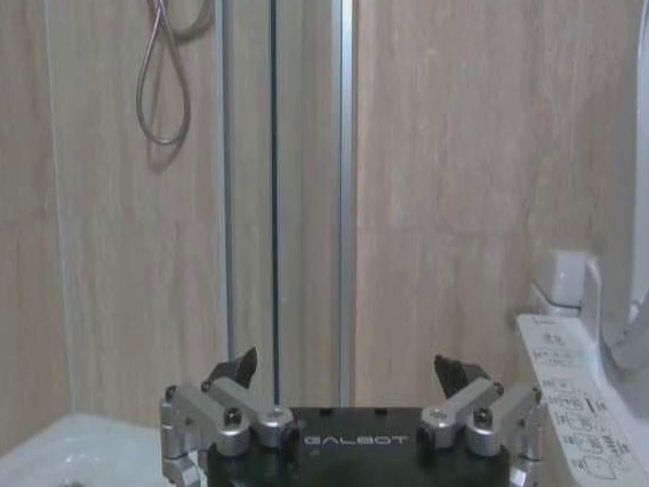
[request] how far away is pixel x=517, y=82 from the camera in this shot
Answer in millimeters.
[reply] Its depth is about 729 mm.
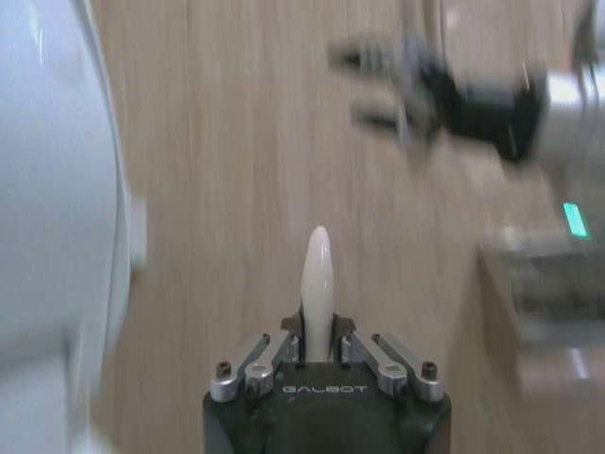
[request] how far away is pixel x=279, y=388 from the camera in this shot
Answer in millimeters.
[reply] Its depth is about 120 mm.
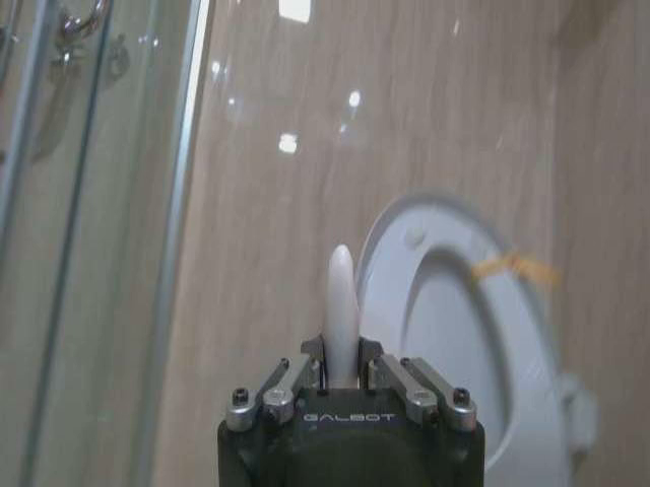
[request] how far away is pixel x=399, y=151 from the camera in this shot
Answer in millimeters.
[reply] Its depth is about 939 mm.
